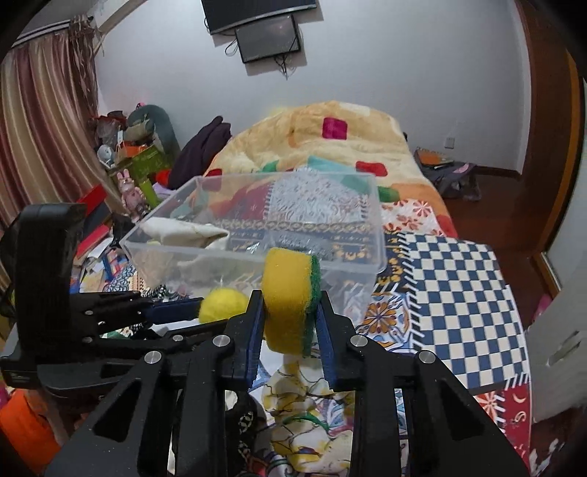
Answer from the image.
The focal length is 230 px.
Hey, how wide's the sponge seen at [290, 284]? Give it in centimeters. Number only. 2.7
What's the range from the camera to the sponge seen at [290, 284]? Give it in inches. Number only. 4.4
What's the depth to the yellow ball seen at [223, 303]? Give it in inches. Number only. 6.5
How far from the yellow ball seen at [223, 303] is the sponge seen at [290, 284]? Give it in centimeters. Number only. 7.7
